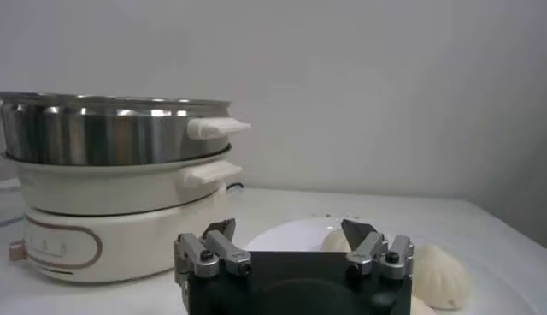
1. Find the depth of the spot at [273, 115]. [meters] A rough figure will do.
0.69m
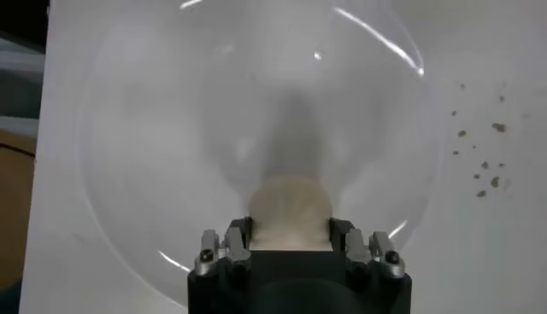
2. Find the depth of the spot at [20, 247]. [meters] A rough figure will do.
0.94m
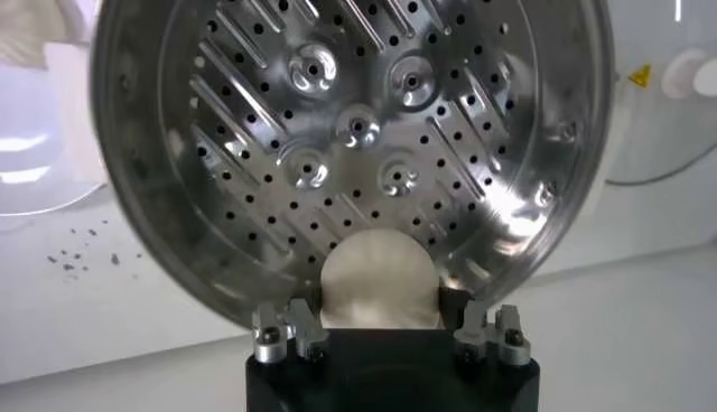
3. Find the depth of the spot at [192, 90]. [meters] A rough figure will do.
0.26m
